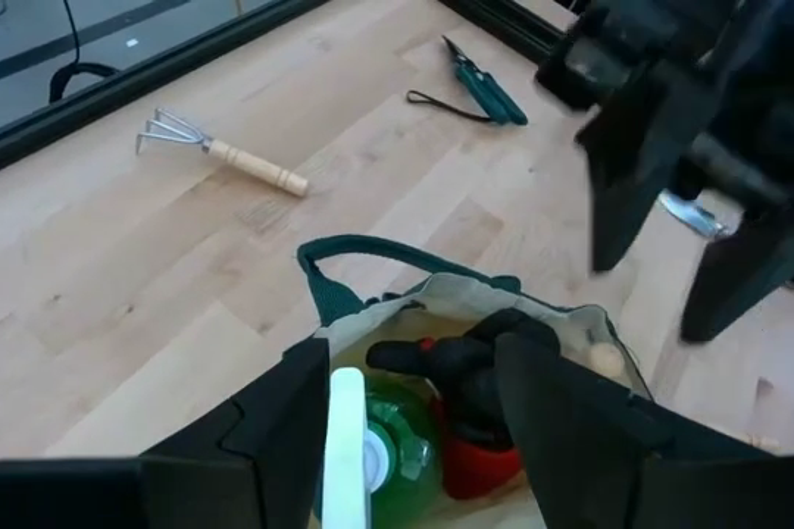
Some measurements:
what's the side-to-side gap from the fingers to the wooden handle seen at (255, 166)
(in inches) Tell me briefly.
Should be 4.3 in to the left.
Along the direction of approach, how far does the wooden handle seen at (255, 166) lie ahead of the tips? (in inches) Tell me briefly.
Roughly 13.2 in.
